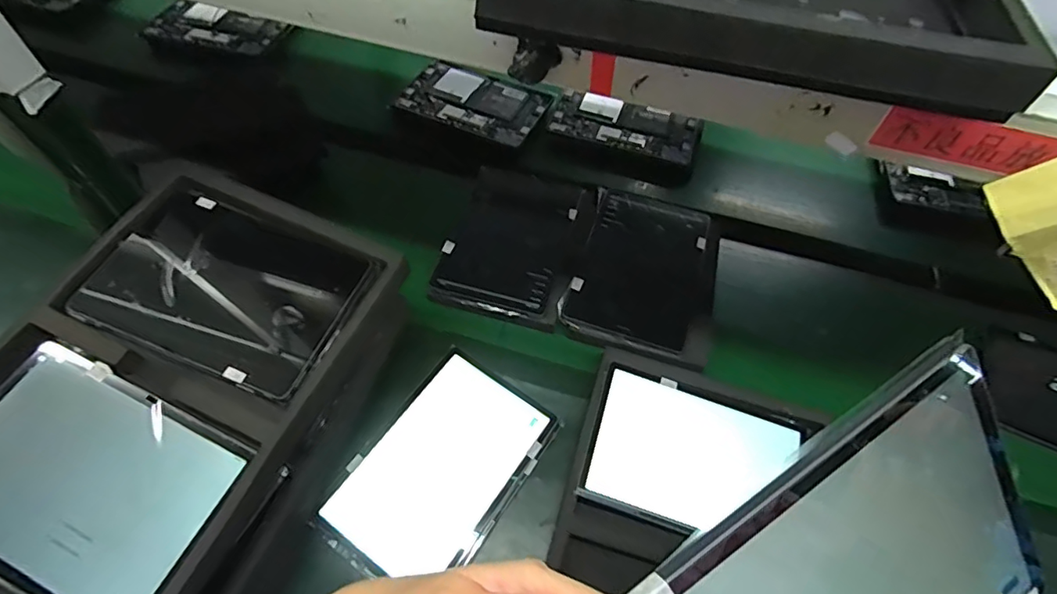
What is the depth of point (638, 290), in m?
0.77
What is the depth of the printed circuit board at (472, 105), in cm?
98.7
